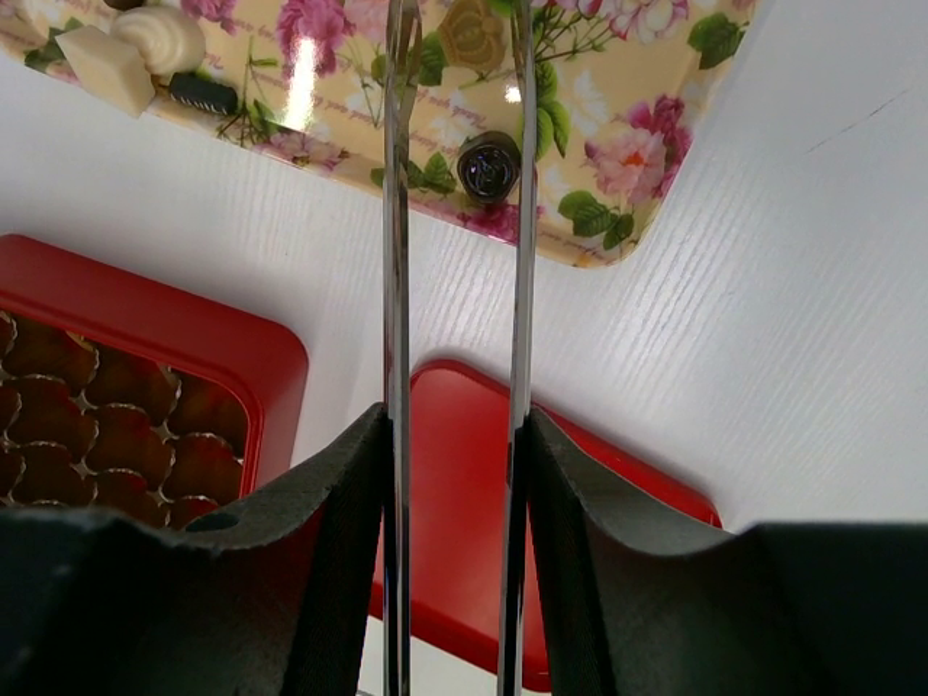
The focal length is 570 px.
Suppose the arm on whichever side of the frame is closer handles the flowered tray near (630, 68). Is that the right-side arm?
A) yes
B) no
A) yes
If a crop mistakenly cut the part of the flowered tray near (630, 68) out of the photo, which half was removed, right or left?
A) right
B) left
A) right
